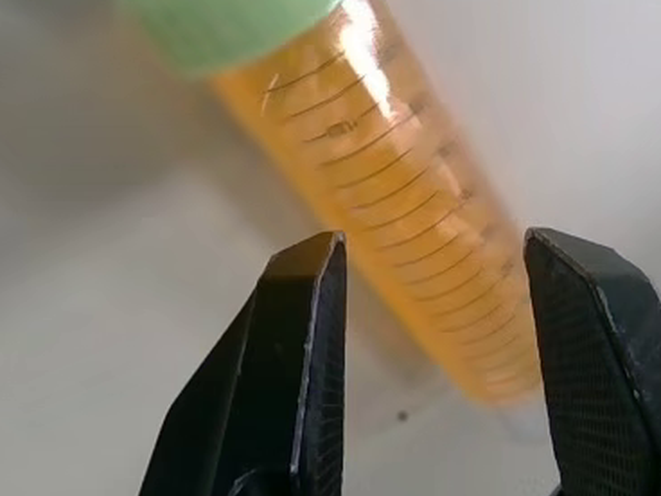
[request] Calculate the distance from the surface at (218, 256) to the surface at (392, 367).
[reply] 5.4 centimeters
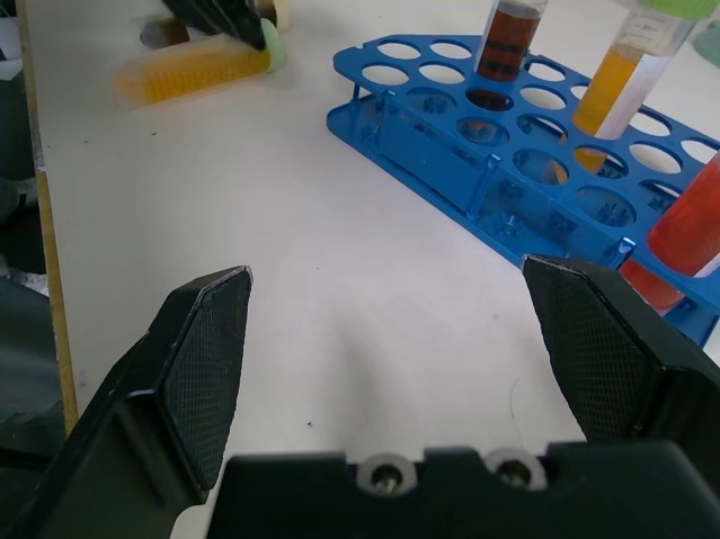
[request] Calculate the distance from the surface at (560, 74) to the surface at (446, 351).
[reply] 24.2 centimeters
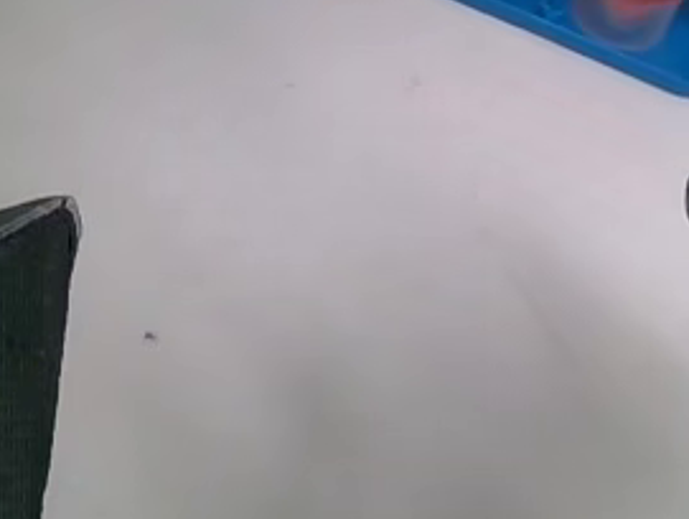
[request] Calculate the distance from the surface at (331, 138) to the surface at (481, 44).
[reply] 5.8 centimeters
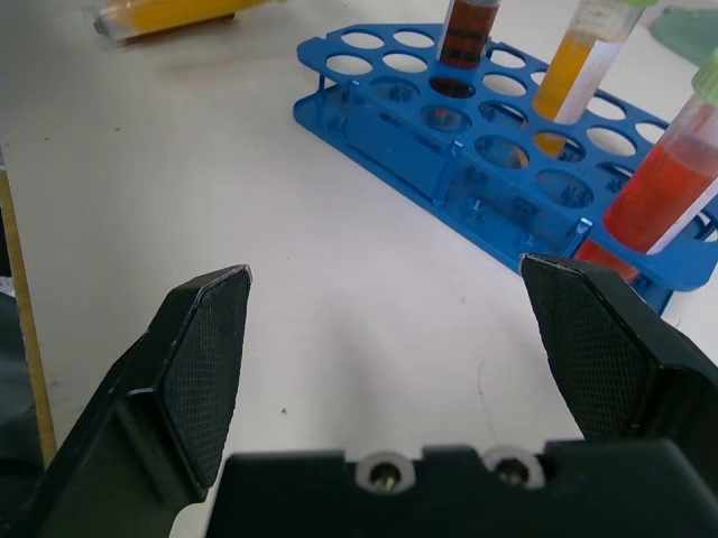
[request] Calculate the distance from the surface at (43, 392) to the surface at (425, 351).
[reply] 14.8 centimeters
